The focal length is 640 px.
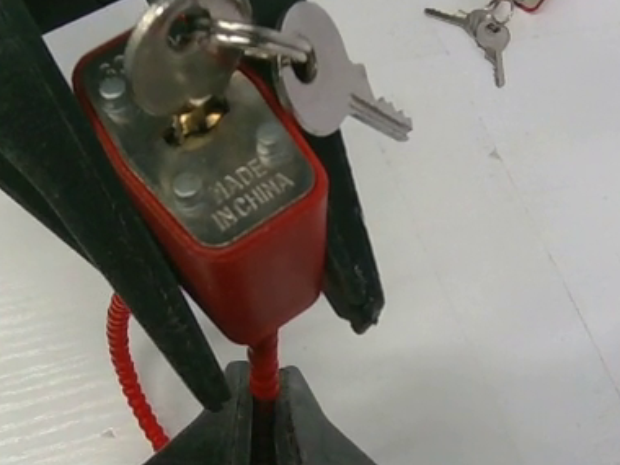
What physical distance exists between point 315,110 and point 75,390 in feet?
0.474

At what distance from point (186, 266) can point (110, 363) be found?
0.132 m

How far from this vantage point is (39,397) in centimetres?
18.1

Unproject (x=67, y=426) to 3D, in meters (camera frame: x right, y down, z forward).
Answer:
(-0.071, 0.057, 0.179)

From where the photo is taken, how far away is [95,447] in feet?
0.585

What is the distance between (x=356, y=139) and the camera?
25.2cm

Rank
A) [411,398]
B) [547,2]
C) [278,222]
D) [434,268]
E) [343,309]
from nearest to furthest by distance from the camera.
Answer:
[278,222] → [343,309] → [411,398] → [434,268] → [547,2]

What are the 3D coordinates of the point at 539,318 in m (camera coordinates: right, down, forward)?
(0.082, 0.032, 0.234)

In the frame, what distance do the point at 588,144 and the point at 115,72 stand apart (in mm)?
246

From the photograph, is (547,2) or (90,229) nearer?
(90,229)

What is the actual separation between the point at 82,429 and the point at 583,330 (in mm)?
177

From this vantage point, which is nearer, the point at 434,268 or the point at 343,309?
the point at 343,309

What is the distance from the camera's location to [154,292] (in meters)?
0.079

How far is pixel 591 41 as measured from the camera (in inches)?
12.11

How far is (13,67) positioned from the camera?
67 millimetres

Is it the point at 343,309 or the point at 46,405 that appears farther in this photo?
the point at 46,405

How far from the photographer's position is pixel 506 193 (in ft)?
0.841

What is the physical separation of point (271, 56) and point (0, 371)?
0.506 ft

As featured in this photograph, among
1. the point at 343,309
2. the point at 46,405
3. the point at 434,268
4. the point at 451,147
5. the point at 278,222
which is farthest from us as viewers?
the point at 451,147

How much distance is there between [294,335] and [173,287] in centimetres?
13.2

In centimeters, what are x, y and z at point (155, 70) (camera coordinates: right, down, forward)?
(-1.5, -1.6, 6.4)

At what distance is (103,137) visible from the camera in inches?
2.84

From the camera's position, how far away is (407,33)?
11.18 inches
